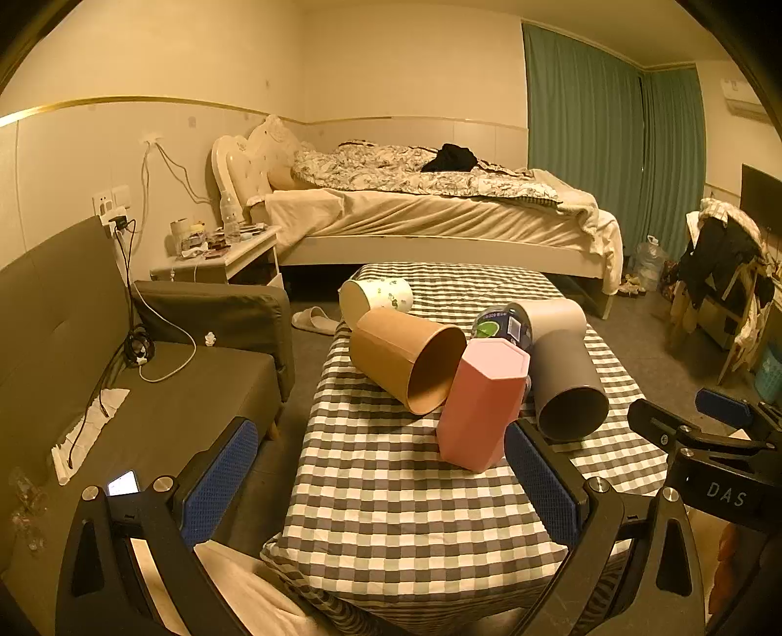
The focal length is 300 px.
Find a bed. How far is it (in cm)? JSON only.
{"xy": [430, 215], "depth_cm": 125.6}
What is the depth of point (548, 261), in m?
1.26
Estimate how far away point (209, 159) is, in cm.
113.1
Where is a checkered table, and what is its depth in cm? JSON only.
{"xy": [391, 489], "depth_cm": 21.0}
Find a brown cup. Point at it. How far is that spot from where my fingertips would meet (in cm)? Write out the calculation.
Where the fingertips would meet: at (379, 413), depth ≈ 13.1 cm
Brown cup: at (408, 360), depth ≈ 23.7 cm
Forward = object depth - fingertip depth = 23.7 - 13.1 = 10.6 cm
Right of the fingertips ≈ 2.3 cm
Down from the fingertips ≈ -1.4 cm
Total distance = √(forward² + right² + down²) = √(10.6² + 2.3² + (-1.4)²) = 10.9 cm
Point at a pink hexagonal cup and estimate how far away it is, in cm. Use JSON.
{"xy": [482, 404], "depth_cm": 19.0}
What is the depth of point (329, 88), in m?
2.07
